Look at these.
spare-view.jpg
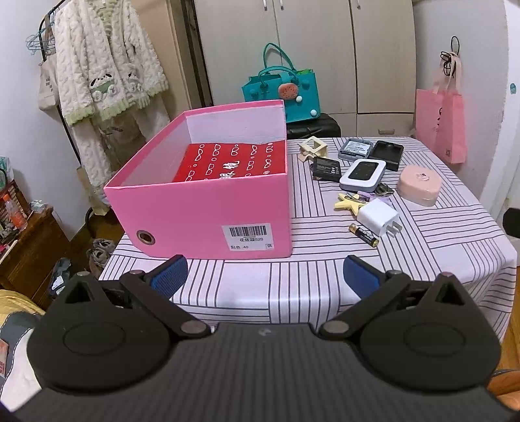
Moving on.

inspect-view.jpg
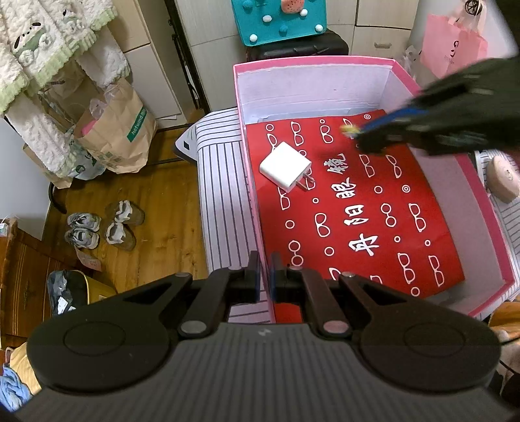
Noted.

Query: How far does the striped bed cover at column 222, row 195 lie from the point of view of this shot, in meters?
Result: 0.286 m.
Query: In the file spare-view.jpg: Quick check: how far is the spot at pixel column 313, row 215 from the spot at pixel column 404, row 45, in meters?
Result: 1.171 m.
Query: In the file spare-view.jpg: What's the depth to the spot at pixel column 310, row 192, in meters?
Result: 0.377 m.
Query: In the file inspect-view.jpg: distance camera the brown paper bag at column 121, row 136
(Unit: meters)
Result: 0.821 m.
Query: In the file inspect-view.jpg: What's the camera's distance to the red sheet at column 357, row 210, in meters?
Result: 0.250 m.
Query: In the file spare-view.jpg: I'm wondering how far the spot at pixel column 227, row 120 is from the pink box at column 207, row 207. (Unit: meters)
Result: 0.292 m.
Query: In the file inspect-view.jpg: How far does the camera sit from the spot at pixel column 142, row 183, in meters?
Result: 1.152 m.
